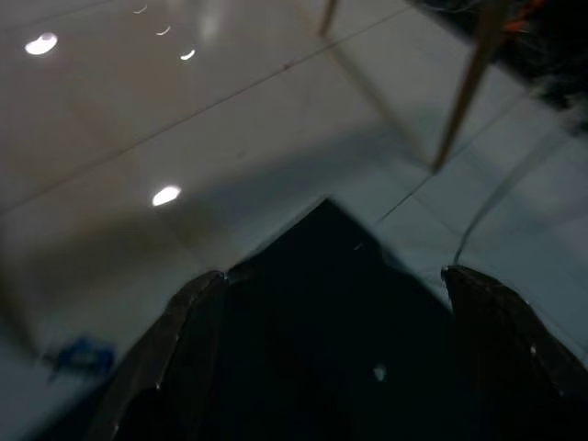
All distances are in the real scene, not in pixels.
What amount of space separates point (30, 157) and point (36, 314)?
0.40 metres

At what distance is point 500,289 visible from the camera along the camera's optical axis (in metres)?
0.09

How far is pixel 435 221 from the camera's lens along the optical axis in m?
1.07

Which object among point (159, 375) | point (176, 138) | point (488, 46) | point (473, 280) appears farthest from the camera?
point (176, 138)

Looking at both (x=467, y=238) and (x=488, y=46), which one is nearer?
(x=488, y=46)

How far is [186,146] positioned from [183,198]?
0.551 feet

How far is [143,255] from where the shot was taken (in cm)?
88.9

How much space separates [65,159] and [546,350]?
1.10 meters

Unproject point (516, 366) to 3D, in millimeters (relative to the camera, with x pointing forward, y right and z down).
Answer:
(75, 44, 30)

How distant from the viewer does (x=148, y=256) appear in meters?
0.89

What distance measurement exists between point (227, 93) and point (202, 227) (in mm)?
441

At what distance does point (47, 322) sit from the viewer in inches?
33.07

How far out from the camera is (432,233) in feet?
3.43

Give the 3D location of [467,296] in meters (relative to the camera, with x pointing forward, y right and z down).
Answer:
(0.097, 0.044, 0.020)

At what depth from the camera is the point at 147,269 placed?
2.892 feet

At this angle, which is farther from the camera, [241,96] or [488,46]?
[241,96]

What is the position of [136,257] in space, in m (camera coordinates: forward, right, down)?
(0.890, -0.384, 0.092)

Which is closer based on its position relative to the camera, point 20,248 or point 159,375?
point 159,375

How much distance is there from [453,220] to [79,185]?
1.01 meters

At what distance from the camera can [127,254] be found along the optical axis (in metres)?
0.89

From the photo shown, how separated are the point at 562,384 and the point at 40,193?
1.08 m

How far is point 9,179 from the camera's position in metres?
0.91

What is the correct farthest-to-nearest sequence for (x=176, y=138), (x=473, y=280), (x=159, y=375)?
1. (x=176, y=138)
2. (x=473, y=280)
3. (x=159, y=375)
